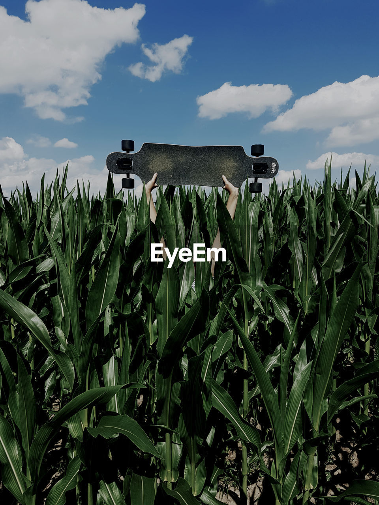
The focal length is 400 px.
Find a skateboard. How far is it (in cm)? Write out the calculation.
Pixel: (191, 164)
Opposite edges: (106, 161), (278, 167)
Size in pixels = √((278 − 106)² + (167 − 161)²) = 172 px
Physical size ≈ 108.4 cm
Depth = focal length × physical size ÷ size in pixels = 400 × 108.4 ÷ 172 = 252.1 cm
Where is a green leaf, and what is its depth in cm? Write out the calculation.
Pixel: (104, 281)
Opposite edges: (87, 328), (117, 221)
Size in pixels = √((117 − 87)² + (328 − 221)²) = 111 px
Physical size ≈ 38.4 cm
Depth = focal length × physical size ÷ size in pixels = 400 × 38.4 ÷ 111 = 138.4 cm
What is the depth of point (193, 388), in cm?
130.6
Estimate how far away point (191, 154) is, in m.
2.515
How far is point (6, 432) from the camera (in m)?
1.282
